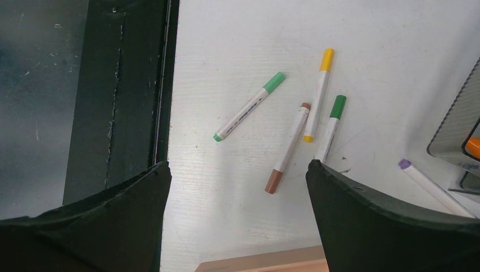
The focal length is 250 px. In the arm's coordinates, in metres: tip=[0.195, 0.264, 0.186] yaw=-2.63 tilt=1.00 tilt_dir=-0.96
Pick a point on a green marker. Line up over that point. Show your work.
Green marker: at (277, 79)
Where the gripper would land: (259, 165)
Gap right in the image ≈ 0.026 m
Gap up in the image ≈ 0.113 m
Image right, in the arm's axes = (cos(yaw), sin(yaw)) = (cos(-2.63), sin(-2.63)) = (-0.872, -0.490)
Image up, in the arm's axes = (-sin(yaw), cos(yaw)) = (0.490, -0.872)
Move = gap right · image right + gap up · image up = 0.026 · (-0.872, -0.490) + 0.113 · (0.490, -0.872) = (0.033, -0.111) m
New position = tip + move = (0.195, 0.264) + (0.033, -0.111) = (0.228, 0.153) m
Distance to move = √(0.033² + (-0.111)²) = 0.116 m
Lined up already (within 0.02 m)? 0.116 ≥ 0.02, so no
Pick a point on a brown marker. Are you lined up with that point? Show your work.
Brown marker: at (302, 113)
Where the gripper would land: (259, 165)
Gap right in the image ≈ 0.056 m
Gap up in the image ≈ 0.066 m
Image right, in the arm's axes = (cos(yaw), sin(yaw)) = (cos(-2.63), sin(-2.63)) = (-0.872, -0.490)
Image up, in the arm's axes = (-sin(yaw), cos(yaw)) = (0.490, -0.872)
Move = gap right · image right + gap up · image up = 0.056 · (-0.872, -0.490) + 0.066 · (0.490, -0.872) = (-0.016, -0.085) m
New position = tip + move = (0.195, 0.264) + (-0.016, -0.085) = (0.179, 0.179) m
Distance to move = √((-0.016)² + (-0.085)²) = 0.086 m
Lined up (within 0.02 m)? 0.086 ≥ 0.02, so no
